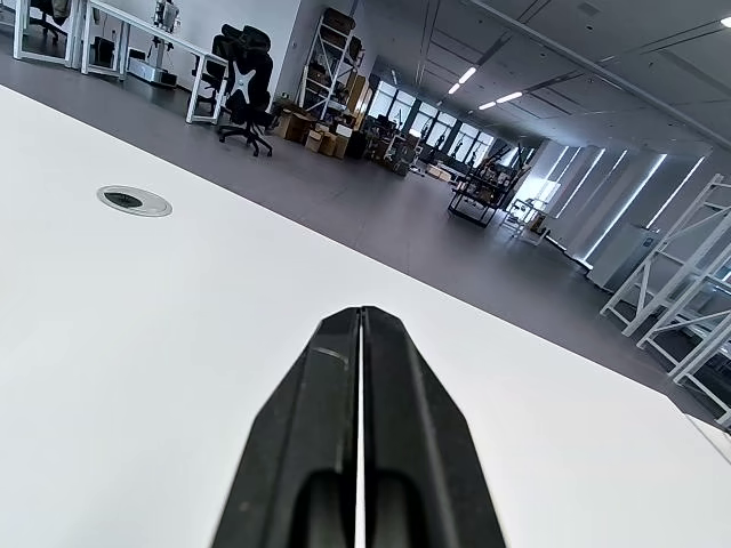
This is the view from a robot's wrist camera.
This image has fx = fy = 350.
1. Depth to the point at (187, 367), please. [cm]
It's about 20.3 centimetres away.
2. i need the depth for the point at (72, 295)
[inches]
8.4 inches.
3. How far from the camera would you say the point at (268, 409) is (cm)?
Depth: 6.2 centimetres.
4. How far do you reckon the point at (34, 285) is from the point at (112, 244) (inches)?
About 2.8 inches.
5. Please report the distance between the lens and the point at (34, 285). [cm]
Approximately 20.7 centimetres.
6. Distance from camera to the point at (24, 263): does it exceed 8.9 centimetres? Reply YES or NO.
YES
